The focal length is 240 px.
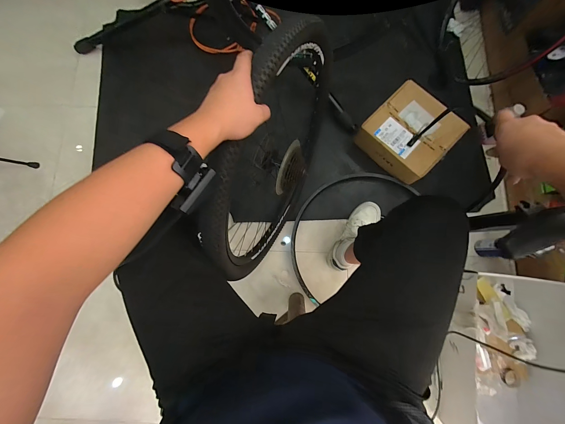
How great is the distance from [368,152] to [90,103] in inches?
50.67

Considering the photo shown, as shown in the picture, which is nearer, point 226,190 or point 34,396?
point 34,396

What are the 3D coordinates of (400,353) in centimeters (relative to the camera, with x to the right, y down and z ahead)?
(17.7, 21.4, 36.9)

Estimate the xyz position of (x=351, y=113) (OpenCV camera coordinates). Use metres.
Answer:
(0.291, -0.413, 1.030)

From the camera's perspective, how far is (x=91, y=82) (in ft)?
3.852

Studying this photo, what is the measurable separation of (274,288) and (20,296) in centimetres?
79.8

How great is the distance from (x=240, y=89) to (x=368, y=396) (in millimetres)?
442

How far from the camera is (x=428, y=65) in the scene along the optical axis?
43.26 inches

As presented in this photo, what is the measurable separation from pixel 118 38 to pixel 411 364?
1655mm

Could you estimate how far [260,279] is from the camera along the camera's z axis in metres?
0.911

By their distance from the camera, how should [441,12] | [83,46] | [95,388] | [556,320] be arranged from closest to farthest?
[556,320], [95,388], [441,12], [83,46]

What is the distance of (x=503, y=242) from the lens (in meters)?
0.302

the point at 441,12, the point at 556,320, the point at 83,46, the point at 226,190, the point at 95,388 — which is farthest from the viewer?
the point at 83,46

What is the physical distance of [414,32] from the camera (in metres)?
1.055

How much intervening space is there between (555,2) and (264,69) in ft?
3.719

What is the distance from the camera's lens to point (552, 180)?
0.272 meters

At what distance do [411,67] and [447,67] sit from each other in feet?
0.494

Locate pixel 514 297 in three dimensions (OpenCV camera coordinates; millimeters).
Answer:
(834, 305, 879)

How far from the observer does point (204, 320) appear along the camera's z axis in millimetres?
421

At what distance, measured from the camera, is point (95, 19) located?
1.421 m

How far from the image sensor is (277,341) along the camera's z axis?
0.398 meters

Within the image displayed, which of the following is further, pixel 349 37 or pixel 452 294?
pixel 349 37

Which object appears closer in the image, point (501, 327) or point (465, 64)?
point (501, 327)
